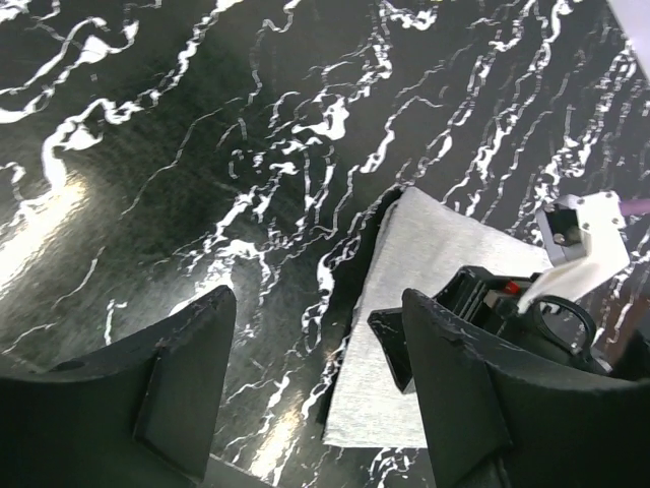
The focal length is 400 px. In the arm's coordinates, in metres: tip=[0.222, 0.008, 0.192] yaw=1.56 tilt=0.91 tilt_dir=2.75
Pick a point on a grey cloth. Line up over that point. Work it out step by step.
Grey cloth: at (425, 241)
Going straight down, the gripper lands at: (222, 260)
Offset right in the picture ~ 0.203 m
Offset up in the picture ~ 0.015 m
Picture right, in the arm's axes = (cos(yaw), sin(yaw)) = (cos(1.56), sin(1.56)) = (0.011, 1.000)
Picture up, in the arm's axes = (-sin(yaw), cos(yaw)) = (-1.000, 0.011)
Move = offset right * picture right + offset up * picture up = 0.203 * (0.011, 1.000) + 0.015 * (-1.000, 0.011) = (-0.013, 0.203) m
Target = tip + move = (0.222, 0.008) + (-0.013, 0.203) = (0.209, 0.211) m
Length of the move = sqrt((-0.013)**2 + 0.203**2) = 0.203 m
Lined up before moving (within 0.02 m)? 0.203 >= 0.02, so no
